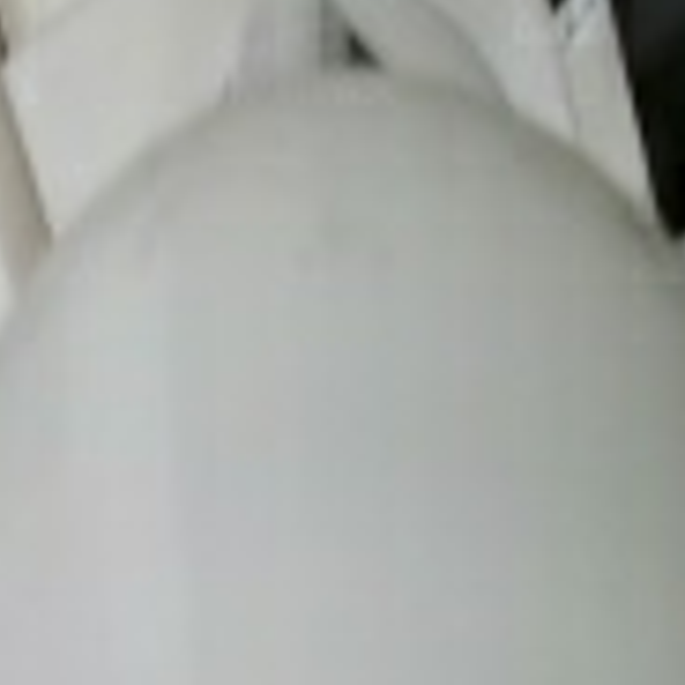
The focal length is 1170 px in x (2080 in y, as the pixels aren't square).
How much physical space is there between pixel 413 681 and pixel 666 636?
0.041 ft

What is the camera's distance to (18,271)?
0.541ft

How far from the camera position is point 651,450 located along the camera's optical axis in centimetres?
6.2

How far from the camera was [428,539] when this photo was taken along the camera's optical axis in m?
0.057

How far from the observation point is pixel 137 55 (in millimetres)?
129

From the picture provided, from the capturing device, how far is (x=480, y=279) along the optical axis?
0.060 m

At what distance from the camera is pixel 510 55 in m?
0.132

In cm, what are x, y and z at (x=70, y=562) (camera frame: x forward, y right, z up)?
(5.8, -1.4, -0.6)

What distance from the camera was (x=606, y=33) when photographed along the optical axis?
0.187 meters

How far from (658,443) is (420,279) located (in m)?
0.013

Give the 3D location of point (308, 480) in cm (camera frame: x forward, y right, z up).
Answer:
(5.7, -0.2, -0.4)

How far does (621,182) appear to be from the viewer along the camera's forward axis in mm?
192

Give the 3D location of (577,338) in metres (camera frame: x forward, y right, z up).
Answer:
(0.061, 0.012, 0.000)

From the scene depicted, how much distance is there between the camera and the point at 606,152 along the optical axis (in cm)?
18.9
